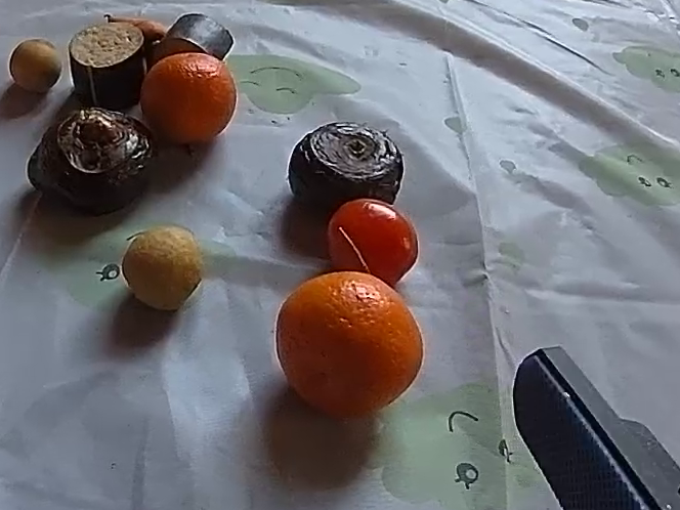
(1) Someone faces the lens and wants the dark round fruit seen at (343, 159). Starting from the pale yellow ball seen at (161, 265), which way should they reach, their right or left?
Solution: left
(2) In a copy of this image mirrored top-to-bottom, is the red tomato seen at (371, 238) to the left or right of the pale yellow ball?
Solution: right
(3) If a loop walks image rows from top to bottom, which of the dark round fruit seen at (343, 159) or the pale yellow ball does it hit last?
Solution: the pale yellow ball
